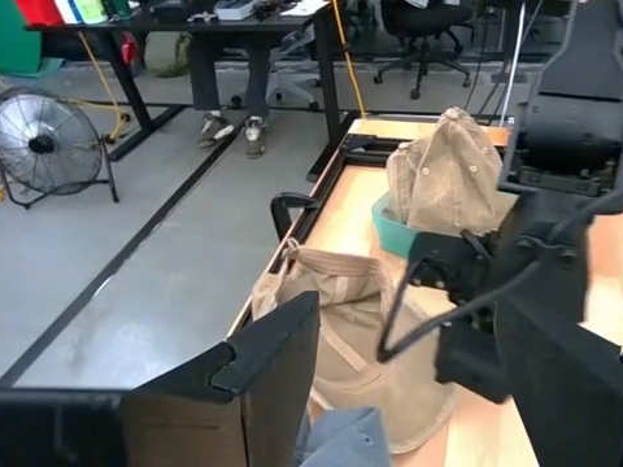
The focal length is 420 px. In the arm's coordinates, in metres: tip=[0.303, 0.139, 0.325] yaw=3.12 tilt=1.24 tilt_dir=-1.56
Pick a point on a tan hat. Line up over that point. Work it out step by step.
Tan hat: at (345, 336)
Spot straight below the gripper: below the image
Offset right in the image ≈ -0.056 m
Offset up in the image ≈ 0.244 m
Image right, in the arm's axes = (cos(yaw), sin(yaw)) = (cos(3.12), sin(3.12)) = (-1.000, 0.022)
Image up, in the arm's axes = (-sin(yaw), cos(yaw)) = (-0.022, -1.000)
Move = offset right × image right + offset up × image up = -0.056 × (-1.000, 0.022) + 0.244 × (-0.022, -1.000) = (0.051, -0.245) m
New position = tip + move = (0.303, 0.139) + (0.051, -0.245) = (0.354, -0.106) m
Distance to move = √(0.051² + (-0.245)²) = 0.250 m
Lined up before the move (within 0.02 m)? 0.250 ≥ 0.02, so no
